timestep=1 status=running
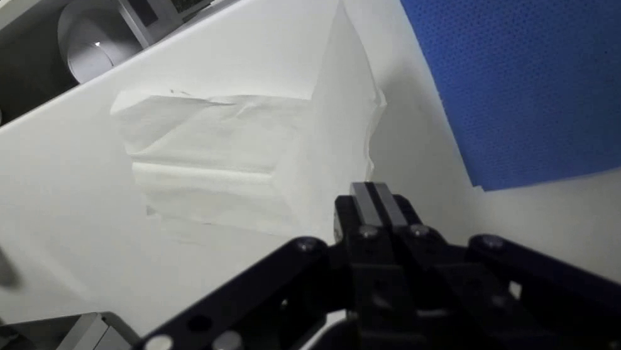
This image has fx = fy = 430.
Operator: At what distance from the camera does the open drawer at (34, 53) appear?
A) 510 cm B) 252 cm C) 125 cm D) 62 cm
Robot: D
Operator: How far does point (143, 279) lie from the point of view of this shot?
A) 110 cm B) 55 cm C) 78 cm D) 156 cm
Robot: B
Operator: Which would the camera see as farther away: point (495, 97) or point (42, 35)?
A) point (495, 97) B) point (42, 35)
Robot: B
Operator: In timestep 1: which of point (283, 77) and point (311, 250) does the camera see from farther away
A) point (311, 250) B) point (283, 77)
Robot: B
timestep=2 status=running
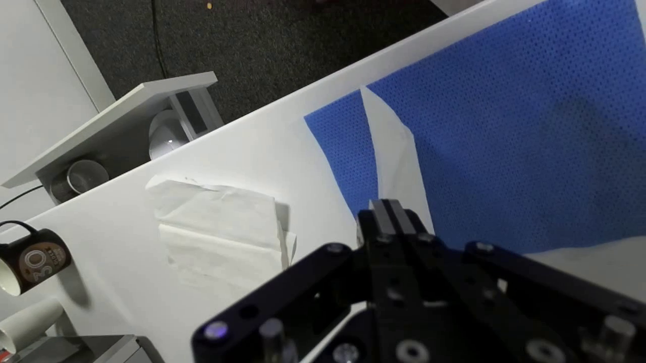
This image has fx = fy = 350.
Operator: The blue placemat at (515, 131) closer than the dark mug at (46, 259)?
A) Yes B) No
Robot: A
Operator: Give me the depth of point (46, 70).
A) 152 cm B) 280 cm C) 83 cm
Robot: A
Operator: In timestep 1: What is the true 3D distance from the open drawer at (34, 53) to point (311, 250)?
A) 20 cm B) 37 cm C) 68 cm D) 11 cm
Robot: C
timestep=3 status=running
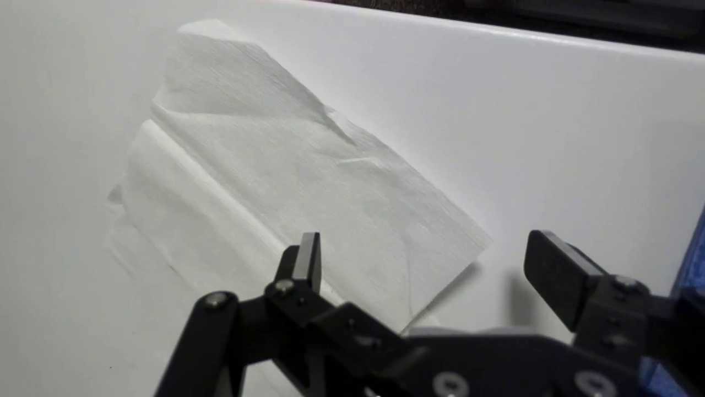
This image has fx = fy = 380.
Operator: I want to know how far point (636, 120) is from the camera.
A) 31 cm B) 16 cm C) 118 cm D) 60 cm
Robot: B
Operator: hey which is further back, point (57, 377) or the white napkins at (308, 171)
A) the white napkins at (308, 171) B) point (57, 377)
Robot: B
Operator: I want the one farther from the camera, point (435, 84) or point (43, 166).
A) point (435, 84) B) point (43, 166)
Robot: B
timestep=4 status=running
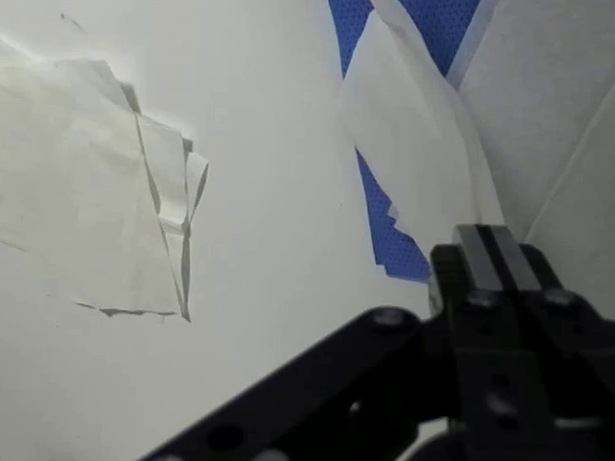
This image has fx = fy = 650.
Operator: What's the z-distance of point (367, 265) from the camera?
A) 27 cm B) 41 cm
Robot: B
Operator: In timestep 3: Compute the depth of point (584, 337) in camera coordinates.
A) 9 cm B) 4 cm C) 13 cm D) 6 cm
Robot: A
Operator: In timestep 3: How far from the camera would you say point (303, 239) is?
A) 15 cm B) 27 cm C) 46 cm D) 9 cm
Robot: A
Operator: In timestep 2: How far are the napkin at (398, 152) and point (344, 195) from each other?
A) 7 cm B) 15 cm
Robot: A
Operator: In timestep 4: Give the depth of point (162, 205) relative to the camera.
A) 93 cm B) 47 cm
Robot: B
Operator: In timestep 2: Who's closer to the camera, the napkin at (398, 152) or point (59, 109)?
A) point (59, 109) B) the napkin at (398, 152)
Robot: B
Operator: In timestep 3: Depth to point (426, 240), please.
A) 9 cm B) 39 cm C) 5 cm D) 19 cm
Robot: D
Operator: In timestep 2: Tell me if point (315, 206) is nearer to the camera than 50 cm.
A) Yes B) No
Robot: A
